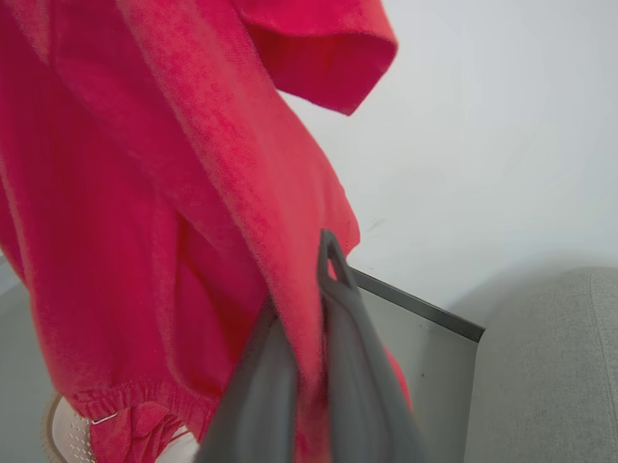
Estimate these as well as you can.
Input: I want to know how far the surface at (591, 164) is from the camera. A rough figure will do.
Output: I'd estimate 38 centimetres.
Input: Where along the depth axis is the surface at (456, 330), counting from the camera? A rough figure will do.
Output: The surface at (456, 330) sits about 66 centimetres away.
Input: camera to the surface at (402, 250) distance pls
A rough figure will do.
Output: About 61 centimetres.
